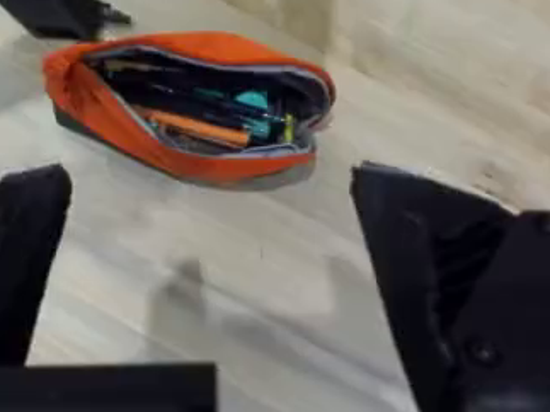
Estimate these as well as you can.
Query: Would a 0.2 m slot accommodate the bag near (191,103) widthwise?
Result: Yes
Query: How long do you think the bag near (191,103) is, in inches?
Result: Around 8.7 in
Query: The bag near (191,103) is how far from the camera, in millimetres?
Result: Around 504 mm
